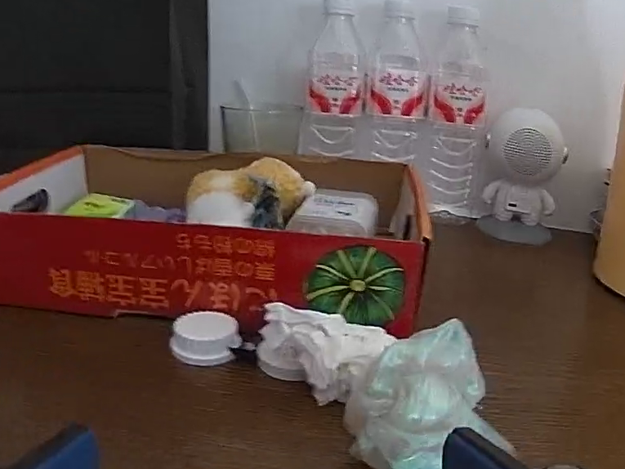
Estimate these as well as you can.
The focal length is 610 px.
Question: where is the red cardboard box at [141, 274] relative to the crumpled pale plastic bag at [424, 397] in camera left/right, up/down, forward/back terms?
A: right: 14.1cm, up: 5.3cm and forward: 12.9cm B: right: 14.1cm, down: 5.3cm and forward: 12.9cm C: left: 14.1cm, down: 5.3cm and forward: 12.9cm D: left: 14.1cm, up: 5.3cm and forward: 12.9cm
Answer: D

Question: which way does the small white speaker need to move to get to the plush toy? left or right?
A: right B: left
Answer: B

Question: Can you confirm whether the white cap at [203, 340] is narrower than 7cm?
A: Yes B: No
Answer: A

